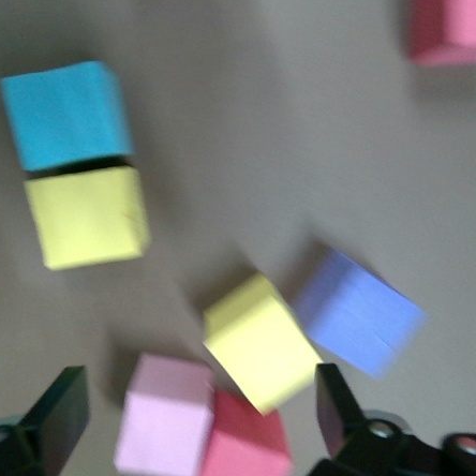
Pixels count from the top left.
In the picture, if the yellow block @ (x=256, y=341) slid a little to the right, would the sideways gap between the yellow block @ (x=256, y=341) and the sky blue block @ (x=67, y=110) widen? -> Yes.
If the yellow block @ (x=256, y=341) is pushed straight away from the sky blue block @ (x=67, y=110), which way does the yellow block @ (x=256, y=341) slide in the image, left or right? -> Right.
